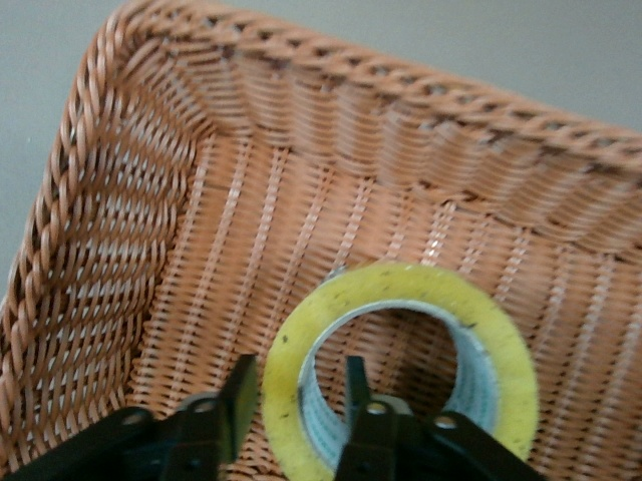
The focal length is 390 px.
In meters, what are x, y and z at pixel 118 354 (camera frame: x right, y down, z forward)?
(-0.110, 0.059, 0.208)

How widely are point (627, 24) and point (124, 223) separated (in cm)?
28.1

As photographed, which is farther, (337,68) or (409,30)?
(409,30)

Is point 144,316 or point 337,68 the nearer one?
point 337,68

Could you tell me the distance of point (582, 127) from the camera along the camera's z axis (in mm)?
150

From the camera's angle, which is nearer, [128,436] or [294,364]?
[128,436]

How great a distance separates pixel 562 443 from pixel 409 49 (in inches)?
8.87

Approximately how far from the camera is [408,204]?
208mm

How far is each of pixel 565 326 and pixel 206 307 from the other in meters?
0.192

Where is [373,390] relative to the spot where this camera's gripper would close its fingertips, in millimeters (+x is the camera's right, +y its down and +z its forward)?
(37, 16, 44)

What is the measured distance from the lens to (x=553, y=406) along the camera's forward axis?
0.662 feet

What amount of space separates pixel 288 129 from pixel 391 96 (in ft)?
0.197

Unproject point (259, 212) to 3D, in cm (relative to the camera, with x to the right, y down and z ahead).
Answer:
(-3.5, -1.7, 21.2)

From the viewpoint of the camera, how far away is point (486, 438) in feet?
0.336

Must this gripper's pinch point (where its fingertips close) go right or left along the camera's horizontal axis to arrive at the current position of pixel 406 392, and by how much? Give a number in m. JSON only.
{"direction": "right", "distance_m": 0.055}

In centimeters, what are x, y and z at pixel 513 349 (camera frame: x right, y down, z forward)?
(7.6, 4.2, 15.6)

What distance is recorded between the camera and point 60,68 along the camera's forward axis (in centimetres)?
22.3

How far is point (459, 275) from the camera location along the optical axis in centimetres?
20.5

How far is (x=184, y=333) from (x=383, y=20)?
0.205m

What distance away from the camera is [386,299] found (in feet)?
0.522

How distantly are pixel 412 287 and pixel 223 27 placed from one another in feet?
0.434

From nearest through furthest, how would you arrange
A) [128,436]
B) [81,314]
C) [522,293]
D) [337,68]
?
[128,436], [337,68], [81,314], [522,293]

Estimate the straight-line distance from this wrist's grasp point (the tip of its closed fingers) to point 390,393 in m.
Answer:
0.066

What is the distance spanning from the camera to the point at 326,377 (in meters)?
0.210

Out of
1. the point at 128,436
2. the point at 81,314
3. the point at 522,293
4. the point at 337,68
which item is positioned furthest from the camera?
the point at 522,293

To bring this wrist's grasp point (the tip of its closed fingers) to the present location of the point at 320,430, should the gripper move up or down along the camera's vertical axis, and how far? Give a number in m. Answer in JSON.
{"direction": "down", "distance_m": 0.021}

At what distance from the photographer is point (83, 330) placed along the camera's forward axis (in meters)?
0.187
